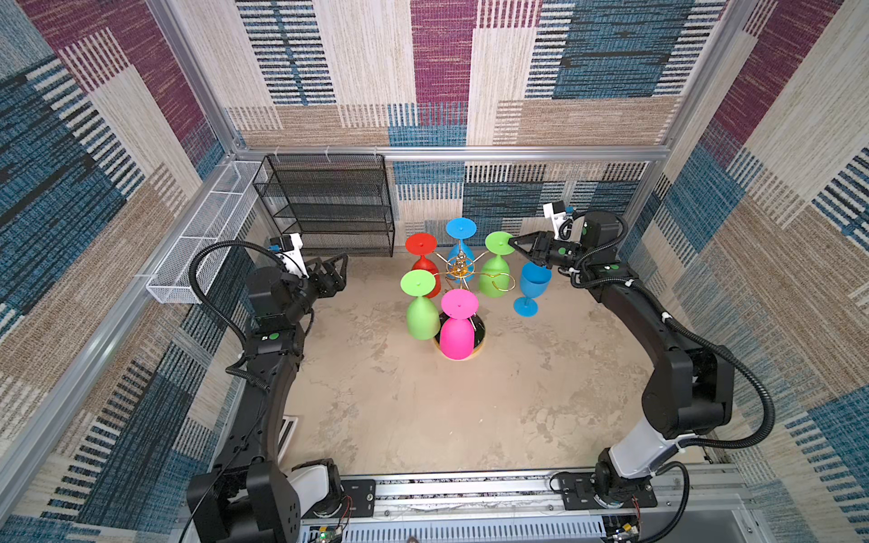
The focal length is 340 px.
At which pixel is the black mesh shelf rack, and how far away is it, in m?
(331, 197), 1.102 m
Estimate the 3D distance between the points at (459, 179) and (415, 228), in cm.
23.8
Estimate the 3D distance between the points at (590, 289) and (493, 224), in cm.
59.2
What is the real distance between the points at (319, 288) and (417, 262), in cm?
27.0
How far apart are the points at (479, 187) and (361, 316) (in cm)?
54.3
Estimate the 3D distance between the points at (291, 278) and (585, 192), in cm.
91.7
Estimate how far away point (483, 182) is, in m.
1.070
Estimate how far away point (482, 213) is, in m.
1.167
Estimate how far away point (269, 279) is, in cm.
56.6
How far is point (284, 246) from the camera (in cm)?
63.6
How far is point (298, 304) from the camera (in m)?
0.640
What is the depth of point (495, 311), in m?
1.059
